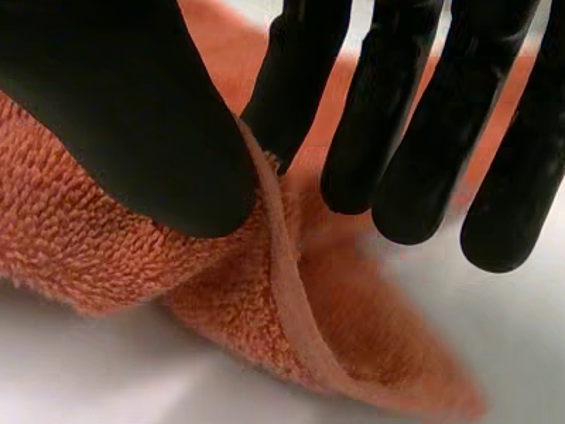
Could you estimate how far point (143, 356) is from the camera? 15.6 cm
Is point (380, 253) less than 40 cm away from where the picture was taken? yep
Work out how far point (51, 363) is from the camera's viewpoint. 15.2 cm
How far apart are point (380, 253) and point (301, 387) in real space, point to point? 6.8 cm
Along the viewing direction, how far away is point (132, 420)? 13.8 cm
